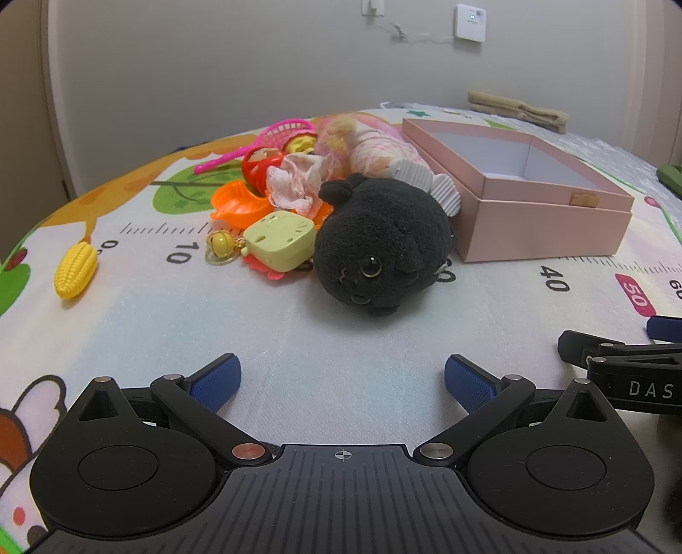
yellow toy corn (x, y): <76, 268>
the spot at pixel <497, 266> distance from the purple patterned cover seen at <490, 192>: Purple patterned cover not visible.
can see the pale yellow cube toy: Yes.
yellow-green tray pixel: Not visible.
camera depth of the black plush toy: 144 mm.
